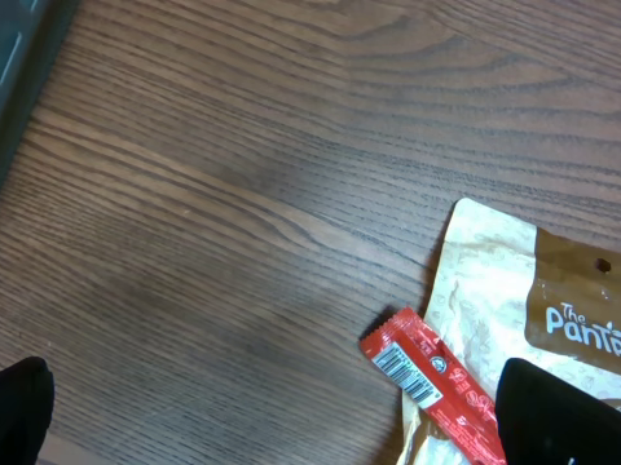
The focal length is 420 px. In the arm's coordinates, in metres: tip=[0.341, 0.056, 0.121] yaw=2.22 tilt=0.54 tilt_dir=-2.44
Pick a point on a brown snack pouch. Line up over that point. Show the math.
Brown snack pouch: pixel (545, 299)
Going straight down, the gripper lands at: (273, 317)
Error right in the picture ≈ 0.131 m
Error up in the picture ≈ 0.012 m
Picture right, in the arm's axes = (cos(yaw), sin(yaw)) = (cos(2.22), sin(2.22)) = (-0.605, 0.797)
Picture up, in the arm's axes = (-sin(yaw), cos(yaw)) = (-0.797, -0.605)
Move = error right × picture right + error up × picture up = 0.131 × (-0.605, 0.797) + 0.012 × (-0.797, -0.605) = (-0.089, 0.097) m
New position = tip + move = (0.341, 0.056) + (-0.089, 0.097) = (0.252, 0.153) m
Distance to move = √((-0.089)² + 0.097²) = 0.132 m
Already lined up (within 0.02 m)? 0.132 ≥ 0.02, so no
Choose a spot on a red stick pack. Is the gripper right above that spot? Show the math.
Red stick pack: pixel (404, 348)
Going straight down, the gripper lands at: (273, 317)
Error right in the picture ≈ 0.065 m
Error up in the picture ≈ -0.013 m
Picture right, in the arm's axes = (cos(yaw), sin(yaw)) = (cos(2.22), sin(2.22)) = (-0.605, 0.797)
Picture up, in the arm's axes = (-sin(yaw), cos(yaw)) = (-0.797, -0.605)
Move = error right × picture right + error up × picture up = 0.065 × (-0.605, 0.797) + (-0.013) × (-0.797, -0.605) = (-0.029, 0.060) m
New position = tip + move = (0.341, 0.056) + (-0.029, 0.060) = (0.312, 0.116) m
Distance to move = √((-0.029)² + 0.060²) = 0.067 m
Lined up (within 0.02 m)? 0.067 ≥ 0.02, so no
